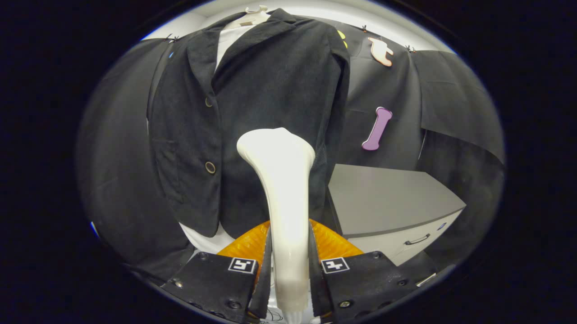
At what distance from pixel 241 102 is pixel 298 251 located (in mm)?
219

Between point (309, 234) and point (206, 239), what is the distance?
318 millimetres

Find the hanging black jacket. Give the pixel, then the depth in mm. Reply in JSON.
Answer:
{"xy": [252, 113], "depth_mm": 194}

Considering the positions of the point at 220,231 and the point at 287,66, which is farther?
the point at 220,231

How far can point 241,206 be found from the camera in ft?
0.763

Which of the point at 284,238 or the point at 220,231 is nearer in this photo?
the point at 284,238

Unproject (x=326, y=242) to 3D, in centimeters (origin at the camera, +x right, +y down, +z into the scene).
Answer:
(2.6, 6.8, 9.2)

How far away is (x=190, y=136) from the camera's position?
18.7cm

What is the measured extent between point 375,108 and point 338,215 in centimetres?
68.3

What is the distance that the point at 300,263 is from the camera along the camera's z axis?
0.087 m

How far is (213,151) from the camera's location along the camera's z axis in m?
0.196

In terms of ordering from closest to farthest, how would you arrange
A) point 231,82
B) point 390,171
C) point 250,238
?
point 250,238
point 231,82
point 390,171

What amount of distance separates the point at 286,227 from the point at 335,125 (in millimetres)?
206

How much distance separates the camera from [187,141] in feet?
0.620

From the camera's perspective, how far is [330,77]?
0.615 ft

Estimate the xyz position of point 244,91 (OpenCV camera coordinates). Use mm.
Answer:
(-71, -124, 182)

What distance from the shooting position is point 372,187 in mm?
313

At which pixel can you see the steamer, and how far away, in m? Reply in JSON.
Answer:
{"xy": [281, 189], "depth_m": 0.124}

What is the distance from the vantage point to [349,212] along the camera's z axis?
0.224 m

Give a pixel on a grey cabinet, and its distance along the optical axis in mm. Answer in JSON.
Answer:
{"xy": [387, 202], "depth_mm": 250}
